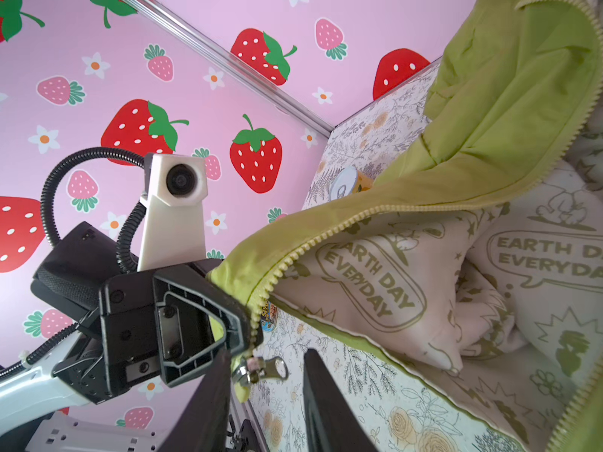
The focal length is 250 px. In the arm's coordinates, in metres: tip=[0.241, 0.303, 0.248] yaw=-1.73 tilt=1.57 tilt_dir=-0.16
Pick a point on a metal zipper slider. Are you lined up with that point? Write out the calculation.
Metal zipper slider: at (257, 369)
Going straight down, the gripper lands: below the image
Offset right in the image ≈ -0.016 m
Offset up in the image ≈ 0.011 m
Image right, in the arm's axes = (cos(yaw), sin(yaw)) = (cos(-1.73), sin(-1.73)) = (-0.159, -0.987)
Image up, in the arm's axes = (-sin(yaw), cos(yaw)) = (0.987, -0.159)
Move = offset right × image right + offset up × image up = -0.016 × (-0.159, -0.987) + 0.011 × (0.987, -0.159) = (0.013, 0.014) m
Goal = tip + move = (0.241, 0.303) + (0.013, 0.014) = (0.254, 0.317) m
Distance to move = √(0.013² + 0.014²) = 0.019 m
Lined up (within 0.02 m)? 0.019 < 0.02, so yes
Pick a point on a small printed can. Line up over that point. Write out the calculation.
Small printed can: at (352, 181)
Going straight down, the gripper lands: below the image
Offset right in the image ≈ 0.036 m
Offset up in the image ≈ 0.357 m
Image right, in the arm's axes = (cos(yaw), sin(yaw)) = (cos(-1.73), sin(-1.73)) = (-0.159, -0.987)
Image up, in the arm's axes = (-sin(yaw), cos(yaw)) = (0.987, -0.159)
Move = offset right × image right + offset up × image up = 0.036 × (-0.159, -0.987) + 0.357 × (0.987, -0.159) = (0.347, -0.092) m
Goal = tip + move = (0.241, 0.303) + (0.347, -0.092) = (0.588, 0.211) m
Distance to move = √(0.347² + (-0.092)²) = 0.359 m
Lined up before the move (within 0.02 m)? 0.359 ≥ 0.02, so no
